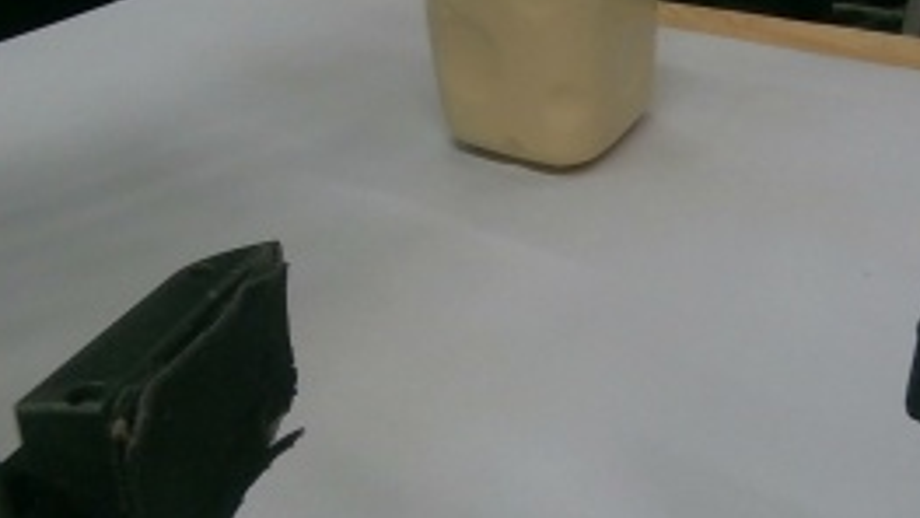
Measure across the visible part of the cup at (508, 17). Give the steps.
True size ≈ 9.6 cm
Opposite edges: (428, 17), (652, 17)
Size in the image = 652 − 428 = 224 px
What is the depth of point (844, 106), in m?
0.367
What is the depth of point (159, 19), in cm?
55.7
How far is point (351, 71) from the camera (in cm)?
44.9
